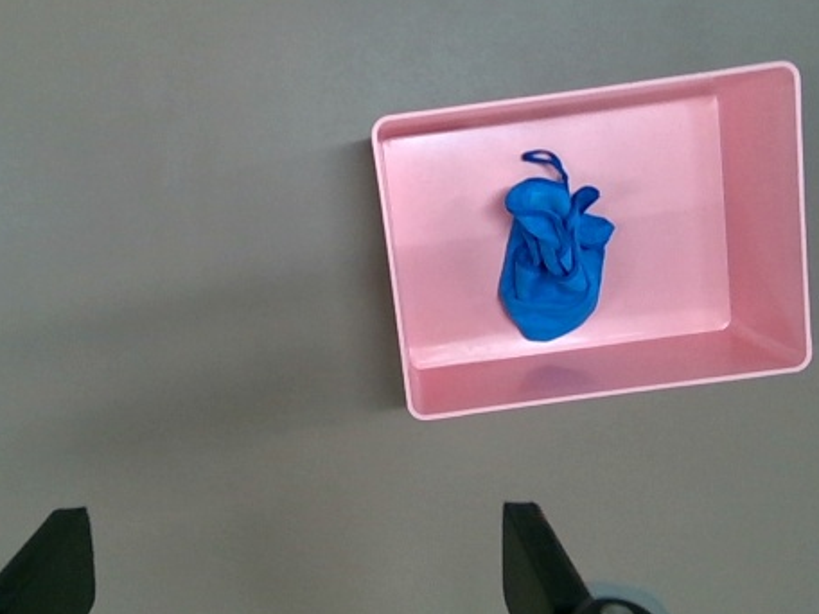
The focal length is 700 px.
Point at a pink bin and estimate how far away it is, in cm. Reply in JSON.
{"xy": [692, 158], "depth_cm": 61.4}
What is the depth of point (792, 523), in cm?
66.3
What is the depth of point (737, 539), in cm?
66.7
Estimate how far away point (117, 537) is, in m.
0.680
